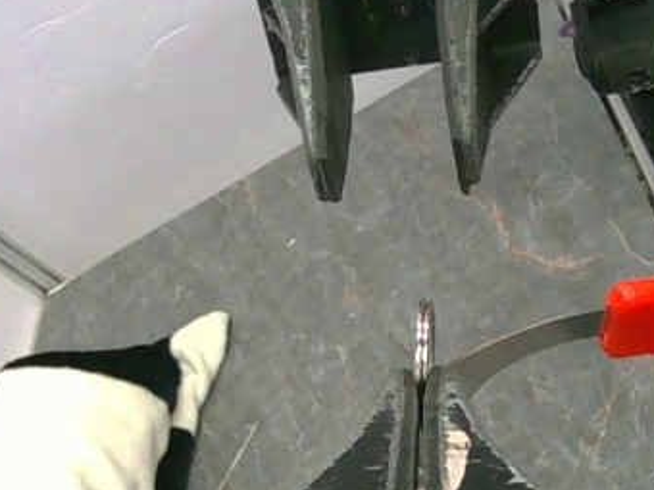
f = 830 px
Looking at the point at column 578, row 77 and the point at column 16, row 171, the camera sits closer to the point at column 578, row 77.
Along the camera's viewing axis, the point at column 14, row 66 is 0.92 metres out.
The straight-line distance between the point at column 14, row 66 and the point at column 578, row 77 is 0.58 metres.
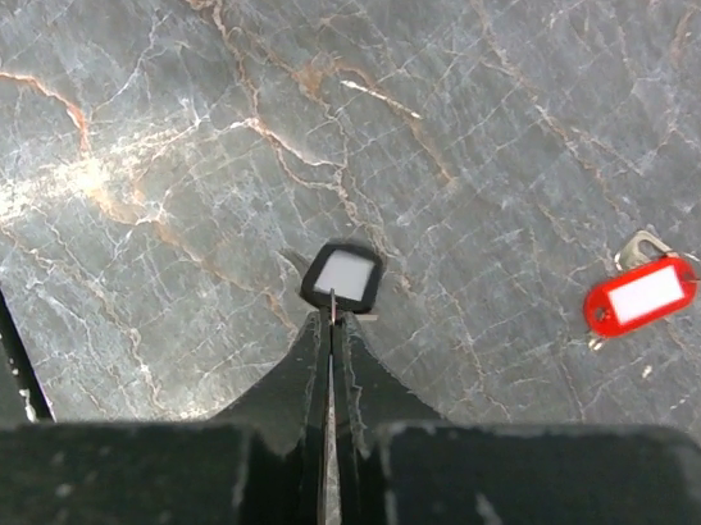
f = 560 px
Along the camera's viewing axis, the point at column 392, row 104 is 0.22 metres out.
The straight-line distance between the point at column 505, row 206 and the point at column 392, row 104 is 0.06 metres.
